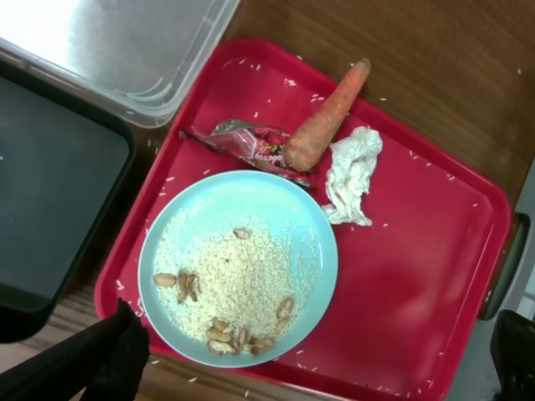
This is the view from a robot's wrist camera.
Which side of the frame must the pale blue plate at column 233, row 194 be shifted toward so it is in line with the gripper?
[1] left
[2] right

[2] right

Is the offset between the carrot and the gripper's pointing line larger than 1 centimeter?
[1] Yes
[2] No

[1] Yes

